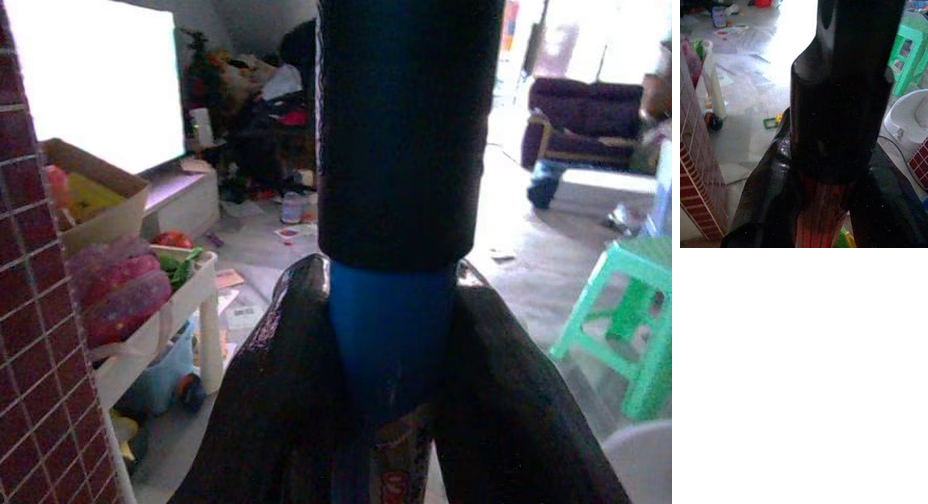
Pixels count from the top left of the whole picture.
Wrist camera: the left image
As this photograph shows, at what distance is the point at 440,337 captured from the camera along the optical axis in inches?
2.60

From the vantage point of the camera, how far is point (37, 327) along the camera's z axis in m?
0.48

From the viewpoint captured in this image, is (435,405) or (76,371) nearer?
(435,405)

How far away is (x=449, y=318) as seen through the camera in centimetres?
6.6

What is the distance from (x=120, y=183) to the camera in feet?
3.23

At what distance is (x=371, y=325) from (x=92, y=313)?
77.7 centimetres

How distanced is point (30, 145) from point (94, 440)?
409mm

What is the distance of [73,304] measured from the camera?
20.84 inches

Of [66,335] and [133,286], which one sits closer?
[66,335]

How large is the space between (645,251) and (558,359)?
401 mm

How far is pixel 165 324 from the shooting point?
0.83 m

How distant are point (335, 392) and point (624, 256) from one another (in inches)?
52.25

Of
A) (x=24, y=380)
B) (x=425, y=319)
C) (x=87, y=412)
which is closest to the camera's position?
(x=425, y=319)

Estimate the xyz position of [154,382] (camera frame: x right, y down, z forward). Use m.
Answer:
(-0.429, 0.322, 1.012)

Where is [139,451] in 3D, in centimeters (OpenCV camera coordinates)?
(-43.6, 45.5, 95.0)

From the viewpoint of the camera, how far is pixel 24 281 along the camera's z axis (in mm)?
452

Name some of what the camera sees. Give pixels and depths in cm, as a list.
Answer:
- blue handle (393, 337): 6.3 cm

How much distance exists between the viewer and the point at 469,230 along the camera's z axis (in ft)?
0.20
